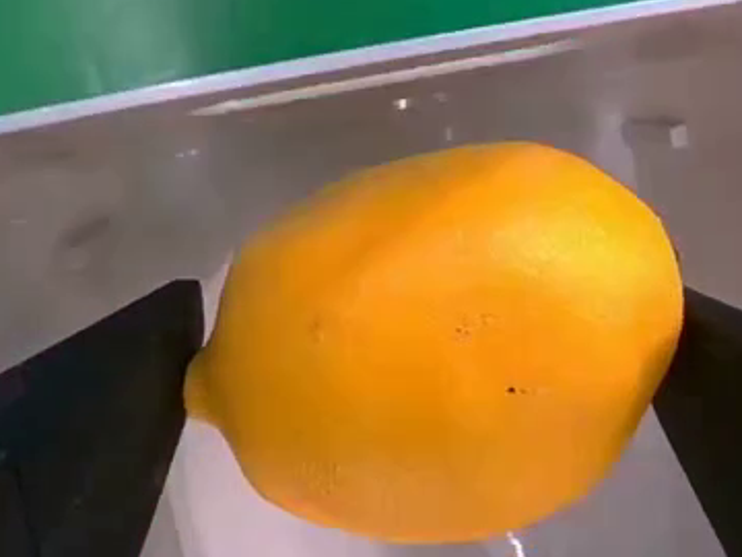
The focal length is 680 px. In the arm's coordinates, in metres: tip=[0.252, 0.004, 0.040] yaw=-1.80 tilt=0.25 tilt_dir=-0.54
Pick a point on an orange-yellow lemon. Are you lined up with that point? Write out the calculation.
Orange-yellow lemon: pixel (448, 341)
Where the gripper would land: (437, 318)
Error right in the picture ≈ -0.003 m
Error up in the picture ≈ 0.005 m (as if seen from straight overhead; perspective puts the point's pixel below the landing spot)
Picture right, in the arm's axes = (cos(yaw), sin(yaw)) = (cos(-1.80), sin(-1.80)) = (-0.227, -0.974)
Picture up, in the arm's axes = (-sin(yaw), cos(yaw)) = (0.974, -0.227)
Move = error right × picture right + error up × picture up = -0.003 × (-0.227, -0.974) + 0.005 × (0.974, -0.227) = (0.006, 0.002) m
New position = tip + move = (0.252, 0.004) + (0.006, 0.002) = (0.258, 0.006) m
Distance to move = √(0.006² + 0.002²) = 0.006 m
Lined up (within 0.02 m)? 0.006 < 0.02, so yes
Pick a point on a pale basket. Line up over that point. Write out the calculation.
Pale basket: pixel (394, 104)
Where the gripper would land: (437, 318)
Error right in the picture ≈ -0.002 m
Error up in the picture ≈ 0.035 m
Picture right, in the arm's axes = (cos(yaw), sin(yaw)) = (cos(-1.80), sin(-1.80)) = (-0.227, -0.974)
Picture up, in the arm's axes = (-sin(yaw), cos(yaw)) = (0.974, -0.227)
Move = error right × picture right + error up × picture up = -0.002 × (-0.227, -0.974) + 0.035 × (0.974, -0.227) = (0.035, -0.006) m
New position = tip + move = (0.252, 0.004) + (0.035, -0.006) = (0.287, -0.002) m
Distance to move = √(0.035² + (-0.006)²) = 0.036 m
Lined up before the move (within 0.02 m)? 0.036 ≥ 0.02, so no
